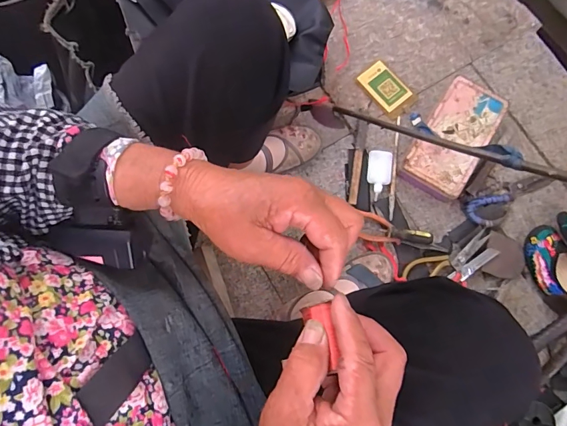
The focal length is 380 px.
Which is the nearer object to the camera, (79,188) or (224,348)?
(79,188)

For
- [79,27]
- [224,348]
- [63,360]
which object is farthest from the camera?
[79,27]

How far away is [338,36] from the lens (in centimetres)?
77.5

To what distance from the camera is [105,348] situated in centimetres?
24.8

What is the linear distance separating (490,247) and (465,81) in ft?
1.00

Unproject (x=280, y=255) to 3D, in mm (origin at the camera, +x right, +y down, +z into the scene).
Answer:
(-2, 27, 245)

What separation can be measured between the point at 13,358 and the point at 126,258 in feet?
0.30

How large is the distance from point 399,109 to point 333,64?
0.514 feet

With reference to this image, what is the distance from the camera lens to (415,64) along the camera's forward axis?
0.76 m

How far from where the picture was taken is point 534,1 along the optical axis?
0.31m

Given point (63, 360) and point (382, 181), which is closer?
point (63, 360)

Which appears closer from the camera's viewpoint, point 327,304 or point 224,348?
point 327,304

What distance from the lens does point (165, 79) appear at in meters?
0.32

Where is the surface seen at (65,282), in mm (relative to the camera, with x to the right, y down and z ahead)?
(-149, 47, 262)

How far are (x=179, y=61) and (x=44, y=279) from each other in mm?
193

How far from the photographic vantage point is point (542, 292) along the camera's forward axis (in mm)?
675

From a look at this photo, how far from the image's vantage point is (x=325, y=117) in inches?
29.78

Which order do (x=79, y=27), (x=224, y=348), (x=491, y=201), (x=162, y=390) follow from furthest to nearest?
(x=491, y=201), (x=79, y=27), (x=224, y=348), (x=162, y=390)

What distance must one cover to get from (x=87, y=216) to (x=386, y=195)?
55.8 centimetres

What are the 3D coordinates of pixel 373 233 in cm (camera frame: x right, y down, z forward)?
(16.4, 3.7, 69.7)

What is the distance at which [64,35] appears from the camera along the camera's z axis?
53.7 centimetres

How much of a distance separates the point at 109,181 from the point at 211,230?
0.07 meters

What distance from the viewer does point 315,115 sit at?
0.76 meters
